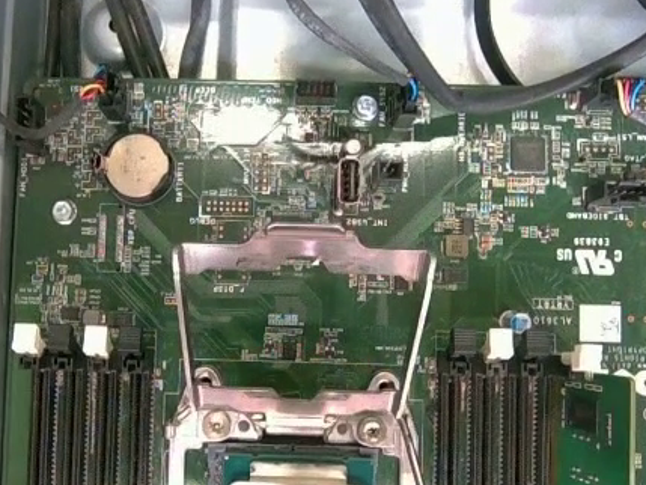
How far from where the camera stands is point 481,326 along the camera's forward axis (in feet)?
0.617

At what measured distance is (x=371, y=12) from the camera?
0.150 meters

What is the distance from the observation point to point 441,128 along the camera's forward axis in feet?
0.645

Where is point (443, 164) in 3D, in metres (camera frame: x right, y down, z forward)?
(0.038, -0.024, 0.195)

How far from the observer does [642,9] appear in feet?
0.726

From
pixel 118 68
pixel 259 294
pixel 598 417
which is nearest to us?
pixel 598 417

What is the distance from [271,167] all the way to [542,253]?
89mm

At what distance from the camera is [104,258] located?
183mm

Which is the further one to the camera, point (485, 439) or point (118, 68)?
point (118, 68)

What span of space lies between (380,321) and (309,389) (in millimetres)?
30

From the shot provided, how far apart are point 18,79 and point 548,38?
0.178 m

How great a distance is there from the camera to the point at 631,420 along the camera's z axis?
15.2 cm

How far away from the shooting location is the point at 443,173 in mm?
195

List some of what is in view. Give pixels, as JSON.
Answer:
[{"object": "hinged silver-grey metal cpu cover", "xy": [304, 249]}]

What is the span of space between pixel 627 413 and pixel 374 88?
0.119 meters

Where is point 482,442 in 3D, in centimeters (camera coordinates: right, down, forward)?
(4.8, 6.1, 18.1)

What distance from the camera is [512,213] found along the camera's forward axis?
194mm
